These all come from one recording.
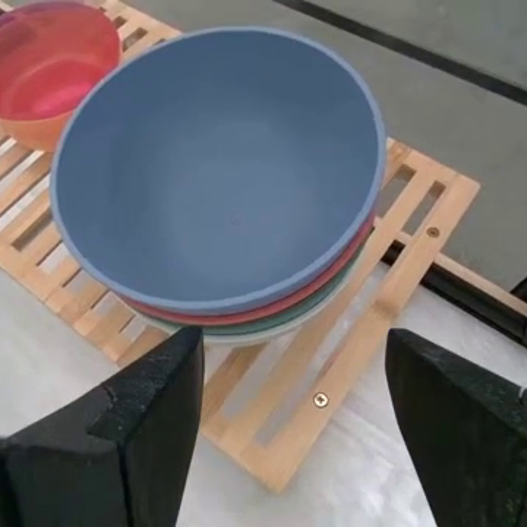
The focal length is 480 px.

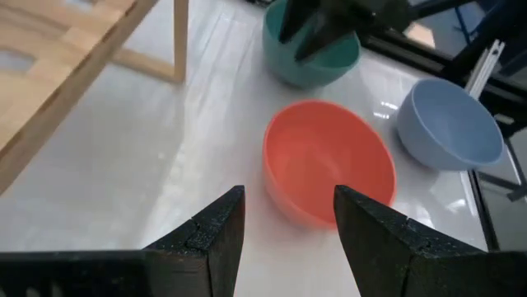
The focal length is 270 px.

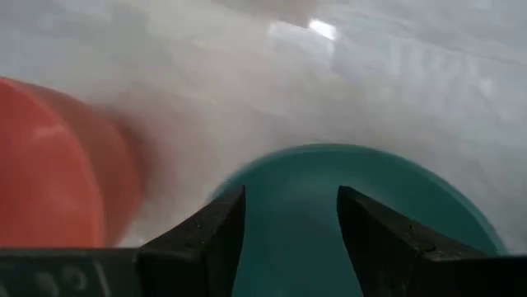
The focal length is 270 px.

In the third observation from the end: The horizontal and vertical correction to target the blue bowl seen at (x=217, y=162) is 0.031 m left and 0.016 m up.
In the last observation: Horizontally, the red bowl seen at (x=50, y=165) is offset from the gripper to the left.
